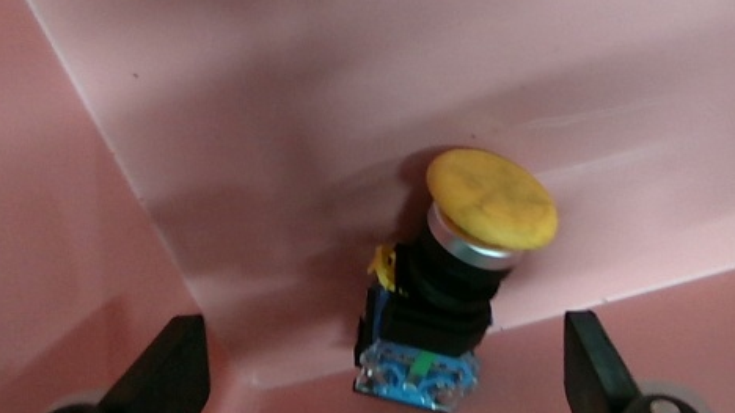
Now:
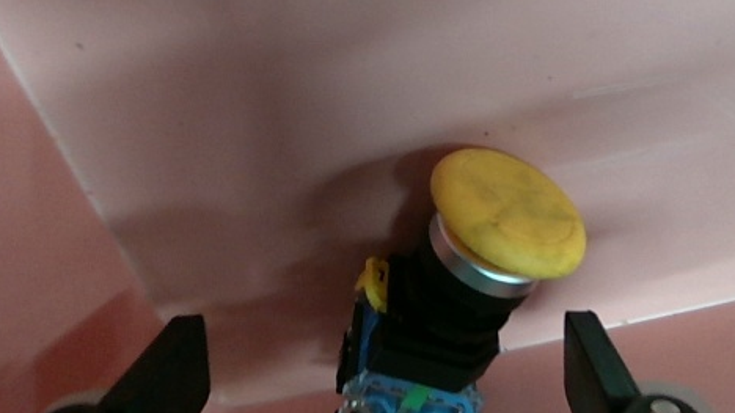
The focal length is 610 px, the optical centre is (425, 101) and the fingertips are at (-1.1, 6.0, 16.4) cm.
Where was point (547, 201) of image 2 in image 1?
[524, 189]
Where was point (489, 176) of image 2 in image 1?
[474, 169]
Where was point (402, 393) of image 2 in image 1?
[411, 360]
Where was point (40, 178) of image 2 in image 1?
[102, 187]
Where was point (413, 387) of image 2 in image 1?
[420, 353]
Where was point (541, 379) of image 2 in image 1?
[532, 350]
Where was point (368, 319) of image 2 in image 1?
[379, 299]
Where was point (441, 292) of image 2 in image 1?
[439, 269]
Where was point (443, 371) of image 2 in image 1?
[445, 338]
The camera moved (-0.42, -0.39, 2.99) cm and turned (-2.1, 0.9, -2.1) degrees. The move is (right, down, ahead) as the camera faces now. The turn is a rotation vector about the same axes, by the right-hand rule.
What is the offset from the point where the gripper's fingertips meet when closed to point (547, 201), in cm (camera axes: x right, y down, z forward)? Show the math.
Same point in image 1: (524, 189)
Lens distortion: small
Without the rotation = (524, 189) rotated by (2.1, -0.9, 2.1) degrees = (511, 169)
Parallax in x = 511 - 547 = -36 px
Pixels from centre = 511 - 425 = 86 px
Depth = (focal length * move right - pixels from centre * move ahead) / parallax = (610 * (-0.42) - 86 * 2.99) / (-36) = (-256.2 - 257.14) / (-36) = -513.34 / (-36) = 14.3 cm
Right of the camera = (x - centre x) * depth / focal length = (547 - 425) * 14.3 / 610 = 2.9 cm
Down from the camera = (y - centre y) * depth / focal length = (201 - 101) * 14.3 / 610 = 2.3 cm
Offset = (right, down, depth) - fingertips = (2.9, 2.3, 14.3) - (-1.1, 6.0, 16.4) = (4.0, -3.7, -2.1) cm
If I closed now, would that point be between the fingertips? no
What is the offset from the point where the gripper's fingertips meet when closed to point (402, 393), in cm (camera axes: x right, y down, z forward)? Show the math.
Same point in image 1: (411, 360)
Lens distortion: small
Without the rotation = (411, 360) rotated by (2.1, -0.9, 2.1) degrees = (393, 333)
Parallax in y = 333 - 393 = -60 px
Pixels from centre = 333 - 101 = 232 px
Depth = (focal length * move down - pixels from centre * move ahead) / parallax = (610 * (-0.39) - 232 * 2.99) / (-60) = (-237.9 - 693.68) / (-60) = -931.58 / (-60) = 15.5 cm
Right of the camera = (x - centre x) * depth / focal length = (402 - 425) * 15.5 / 610 = -0.6 cm
Down from the camera = (y - centre y) * depth / focal length = (393 - 101) * 15.5 / 610 = 7.4 cm
Offset = (right, down, depth) - fingertips = (-0.6, 7.4, 15.5) - (-1.1, 6.0, 16.4) = (0.5, 1.4, -0.9) cm
If I closed now, would that point be between the fingertips? maybe
